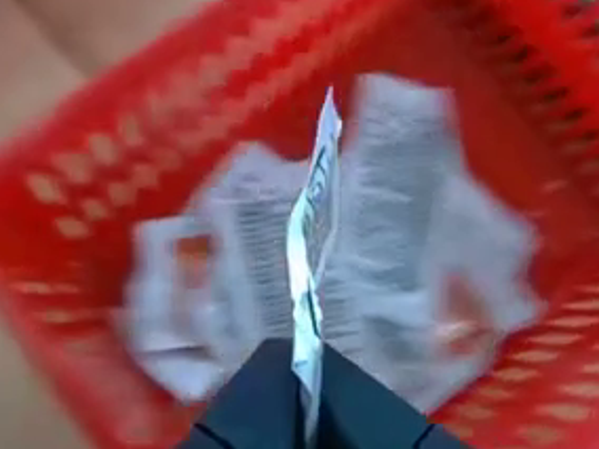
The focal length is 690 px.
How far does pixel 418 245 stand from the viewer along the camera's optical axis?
0.588 feet

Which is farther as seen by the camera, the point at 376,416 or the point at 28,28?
the point at 28,28

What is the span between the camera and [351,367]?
0.309 feet

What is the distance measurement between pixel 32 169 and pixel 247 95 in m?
0.058

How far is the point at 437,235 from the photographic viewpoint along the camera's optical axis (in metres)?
0.182

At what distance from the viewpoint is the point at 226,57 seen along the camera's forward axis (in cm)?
14.8

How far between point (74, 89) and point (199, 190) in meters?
0.044

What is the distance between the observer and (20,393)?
16.1 centimetres

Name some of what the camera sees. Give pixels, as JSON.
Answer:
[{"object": "thin packet", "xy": [313, 237]}]

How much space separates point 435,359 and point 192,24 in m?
0.103

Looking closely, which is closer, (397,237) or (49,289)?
(49,289)

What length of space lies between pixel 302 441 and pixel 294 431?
0.011m

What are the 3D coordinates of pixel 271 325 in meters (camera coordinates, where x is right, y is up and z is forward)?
(-0.007, -0.024, 0.165)

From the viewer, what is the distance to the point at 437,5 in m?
0.196

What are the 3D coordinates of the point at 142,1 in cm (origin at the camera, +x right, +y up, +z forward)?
(-4.4, 6.2, 18.8)

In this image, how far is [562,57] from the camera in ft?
0.603

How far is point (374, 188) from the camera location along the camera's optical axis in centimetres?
17.8

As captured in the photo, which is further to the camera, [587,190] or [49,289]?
[587,190]
